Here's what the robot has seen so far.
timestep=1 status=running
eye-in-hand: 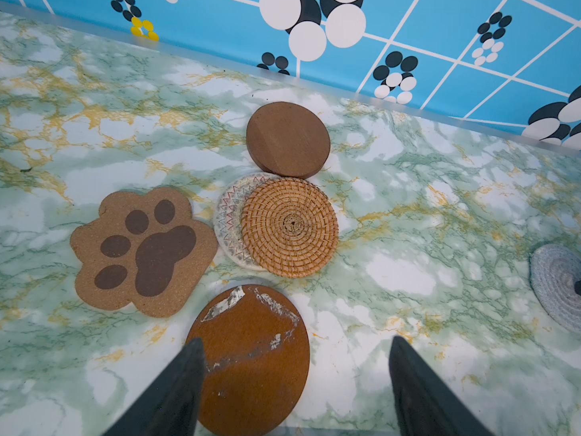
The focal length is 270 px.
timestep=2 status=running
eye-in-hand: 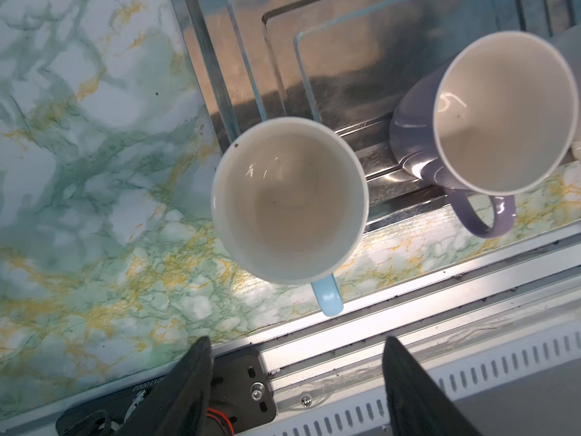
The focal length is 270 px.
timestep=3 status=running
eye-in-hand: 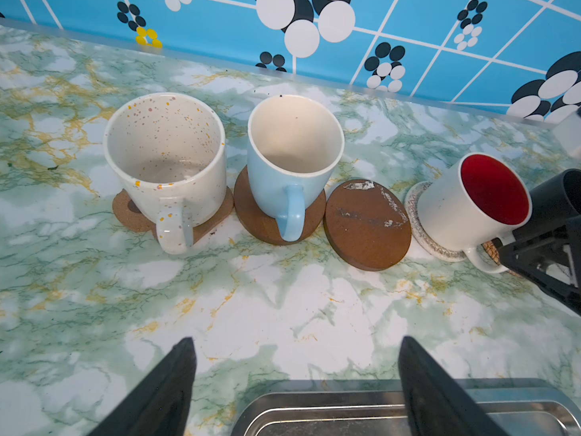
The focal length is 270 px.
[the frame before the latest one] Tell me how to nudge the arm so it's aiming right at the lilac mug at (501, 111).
Right by 6.2 inches / up by 2.0 inches
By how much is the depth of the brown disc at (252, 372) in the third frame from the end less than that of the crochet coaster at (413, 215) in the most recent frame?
4.5 inches
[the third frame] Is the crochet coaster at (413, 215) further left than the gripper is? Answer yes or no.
No
